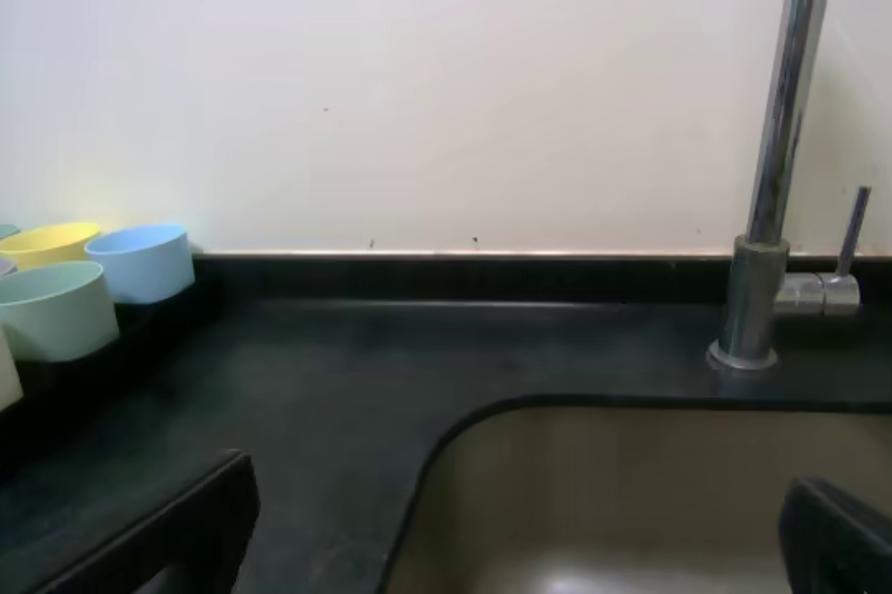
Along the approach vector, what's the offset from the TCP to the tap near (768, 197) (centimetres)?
28.1
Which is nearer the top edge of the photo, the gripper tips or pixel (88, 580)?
the gripper tips
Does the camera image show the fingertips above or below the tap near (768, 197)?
below
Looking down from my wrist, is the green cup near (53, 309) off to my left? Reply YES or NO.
YES
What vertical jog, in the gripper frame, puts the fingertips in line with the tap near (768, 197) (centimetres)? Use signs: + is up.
-3.1
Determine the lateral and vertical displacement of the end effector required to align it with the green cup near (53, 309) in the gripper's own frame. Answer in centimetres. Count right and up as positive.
-32.3, -10.2
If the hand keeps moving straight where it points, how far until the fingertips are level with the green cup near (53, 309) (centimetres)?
24.5
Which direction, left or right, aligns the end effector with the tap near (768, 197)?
right
